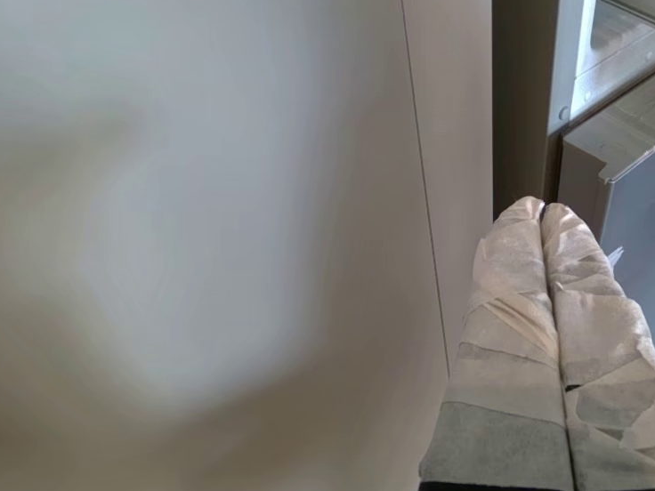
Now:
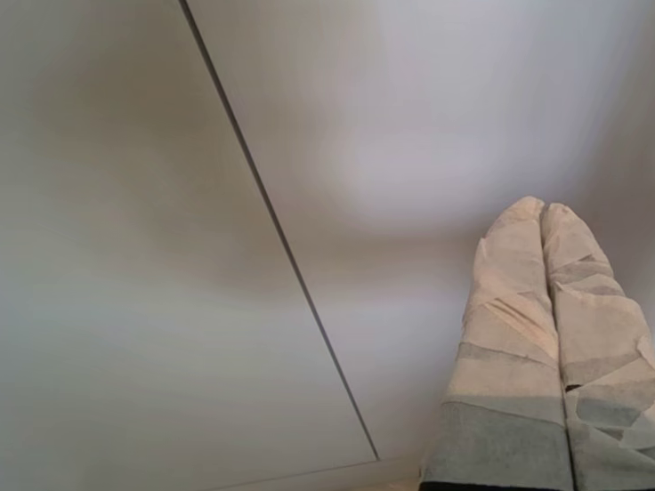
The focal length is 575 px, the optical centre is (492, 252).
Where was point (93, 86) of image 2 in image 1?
out of view
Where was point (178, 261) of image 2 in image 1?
out of view
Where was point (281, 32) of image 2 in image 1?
out of view
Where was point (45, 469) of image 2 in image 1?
out of view
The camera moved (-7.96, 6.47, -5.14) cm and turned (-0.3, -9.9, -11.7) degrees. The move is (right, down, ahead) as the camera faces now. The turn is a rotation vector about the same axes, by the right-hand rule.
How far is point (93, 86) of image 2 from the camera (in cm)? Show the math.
In image 1: out of view, so can't triangulate
Depth ≈ 33.5 cm
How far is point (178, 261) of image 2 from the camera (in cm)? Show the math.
In image 1: out of view, so can't triangulate
Depth ≈ 45.9 cm
